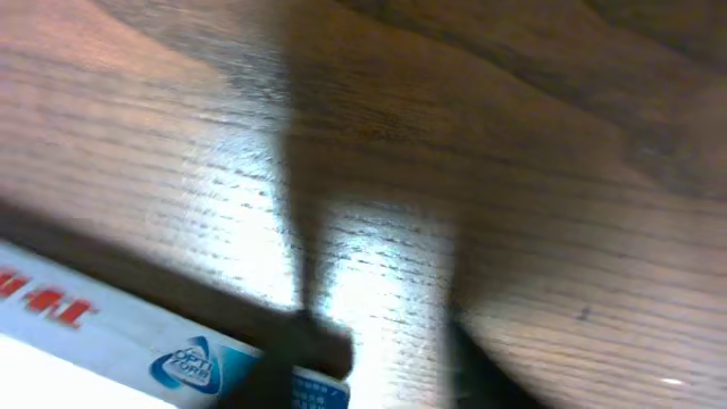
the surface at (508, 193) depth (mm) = 79
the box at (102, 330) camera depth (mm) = 90
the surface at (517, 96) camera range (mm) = 70
